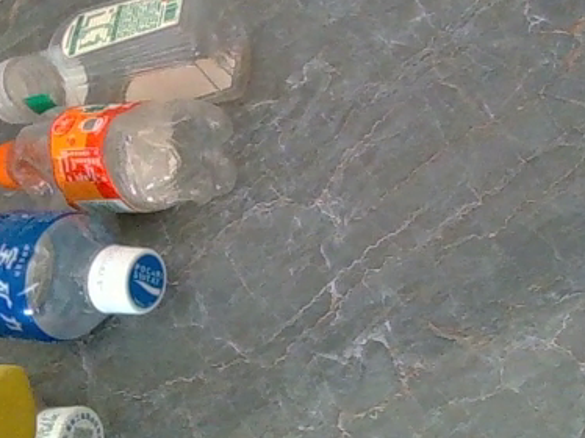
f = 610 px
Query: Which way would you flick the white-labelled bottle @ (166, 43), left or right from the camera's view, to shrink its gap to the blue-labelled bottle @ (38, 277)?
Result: Left
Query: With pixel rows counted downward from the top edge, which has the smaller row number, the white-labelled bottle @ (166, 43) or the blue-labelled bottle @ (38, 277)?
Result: The white-labelled bottle
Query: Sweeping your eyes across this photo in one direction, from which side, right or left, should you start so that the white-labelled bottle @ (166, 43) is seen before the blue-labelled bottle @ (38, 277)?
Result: Right
